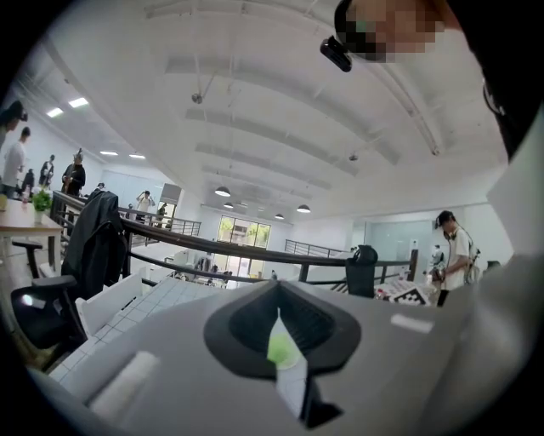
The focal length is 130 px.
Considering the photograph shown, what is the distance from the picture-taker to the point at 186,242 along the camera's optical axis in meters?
0.728

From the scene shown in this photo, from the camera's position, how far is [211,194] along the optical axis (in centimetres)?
606.8

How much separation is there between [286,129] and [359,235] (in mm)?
4889

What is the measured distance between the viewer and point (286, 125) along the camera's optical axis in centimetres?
270.5

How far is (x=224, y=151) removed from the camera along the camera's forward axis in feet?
12.972

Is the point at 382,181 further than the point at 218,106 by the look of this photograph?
Yes

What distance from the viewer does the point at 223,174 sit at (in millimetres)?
5026

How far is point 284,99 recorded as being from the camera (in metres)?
1.966

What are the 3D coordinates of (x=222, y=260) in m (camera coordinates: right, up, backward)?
(-2.721, -2.189, -6.219)

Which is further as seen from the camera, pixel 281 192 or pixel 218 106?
pixel 281 192

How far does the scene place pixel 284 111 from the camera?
2.297 metres

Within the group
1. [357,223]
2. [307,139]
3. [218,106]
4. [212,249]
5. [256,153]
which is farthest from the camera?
[357,223]

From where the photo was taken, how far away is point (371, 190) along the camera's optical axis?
3.510 metres

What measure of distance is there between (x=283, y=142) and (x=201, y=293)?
3.553m

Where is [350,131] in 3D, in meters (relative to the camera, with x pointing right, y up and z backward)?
(1.717, 1.959, -2.335)

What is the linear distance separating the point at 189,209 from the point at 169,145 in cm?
315.8

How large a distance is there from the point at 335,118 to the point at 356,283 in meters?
2.711

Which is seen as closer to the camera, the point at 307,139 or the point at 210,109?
the point at 210,109

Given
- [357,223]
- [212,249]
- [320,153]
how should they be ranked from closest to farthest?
[212,249] → [320,153] → [357,223]

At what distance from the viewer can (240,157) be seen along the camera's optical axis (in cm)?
413.1

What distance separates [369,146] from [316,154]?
1.437m

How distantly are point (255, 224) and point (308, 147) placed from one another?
15.169 feet

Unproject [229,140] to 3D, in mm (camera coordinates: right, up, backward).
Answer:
(-1361, 2346, -3450)
